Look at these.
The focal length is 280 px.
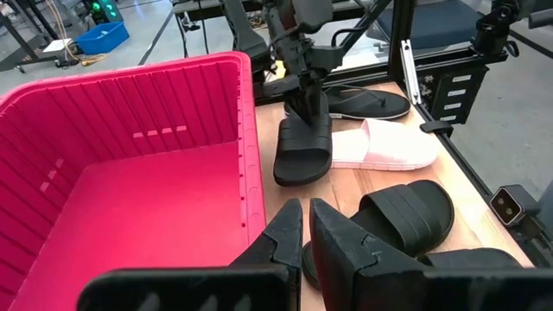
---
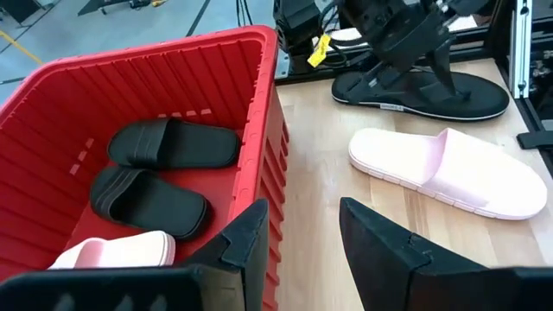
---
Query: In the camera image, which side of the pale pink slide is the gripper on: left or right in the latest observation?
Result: right
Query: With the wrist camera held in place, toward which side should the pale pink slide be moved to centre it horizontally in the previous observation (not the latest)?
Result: left
